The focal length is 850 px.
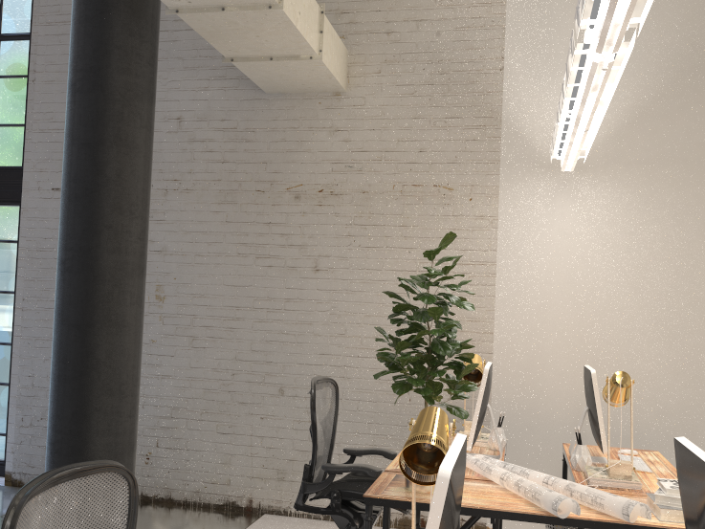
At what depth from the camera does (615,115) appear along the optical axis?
5.66m

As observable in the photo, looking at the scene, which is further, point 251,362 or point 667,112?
point 251,362

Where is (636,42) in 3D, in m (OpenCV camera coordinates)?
(1.84, -1.44, 5.66)

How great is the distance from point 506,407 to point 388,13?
2823 mm

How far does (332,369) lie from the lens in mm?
5918

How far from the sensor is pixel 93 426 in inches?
187

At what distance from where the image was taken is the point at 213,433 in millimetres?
6056

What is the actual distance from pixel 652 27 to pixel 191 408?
4.07 meters

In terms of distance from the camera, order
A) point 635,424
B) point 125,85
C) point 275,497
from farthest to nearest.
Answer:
point 275,497 → point 635,424 → point 125,85

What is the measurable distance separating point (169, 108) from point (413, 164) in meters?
1.88

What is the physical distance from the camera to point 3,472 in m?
6.64

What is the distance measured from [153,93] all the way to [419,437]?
11.5 ft

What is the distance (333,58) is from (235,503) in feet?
10.4

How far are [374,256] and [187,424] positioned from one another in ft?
6.00

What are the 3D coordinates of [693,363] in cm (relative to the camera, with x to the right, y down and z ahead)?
(214, 62, 549)

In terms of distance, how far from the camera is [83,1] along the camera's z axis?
4886 millimetres

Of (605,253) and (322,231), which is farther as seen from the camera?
(322,231)

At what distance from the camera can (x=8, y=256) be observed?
6810mm

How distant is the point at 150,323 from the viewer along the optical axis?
20.3 ft

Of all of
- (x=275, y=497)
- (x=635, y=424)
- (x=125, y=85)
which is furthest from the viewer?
(x=275, y=497)

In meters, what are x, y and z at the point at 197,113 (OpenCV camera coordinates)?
(-1.15, -1.12, 6.22)

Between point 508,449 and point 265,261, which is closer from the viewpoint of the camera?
point 508,449

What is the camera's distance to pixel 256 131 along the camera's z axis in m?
6.12
